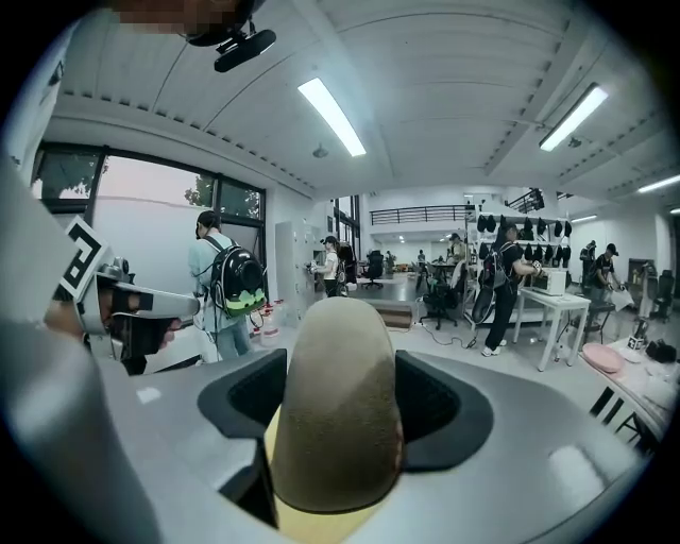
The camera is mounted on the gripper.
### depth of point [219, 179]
Point [219, 179] sits about 192.1 cm away.

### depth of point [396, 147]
Point [396, 147] sits about 201.7 cm away.

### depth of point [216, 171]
Point [216, 171] sits about 184.6 cm away.

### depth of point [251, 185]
Point [251, 185] sits about 250.5 cm away.

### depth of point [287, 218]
Point [287, 218] sits about 297.3 cm away.

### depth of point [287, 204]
Point [287, 204] sits about 296.0 cm away.

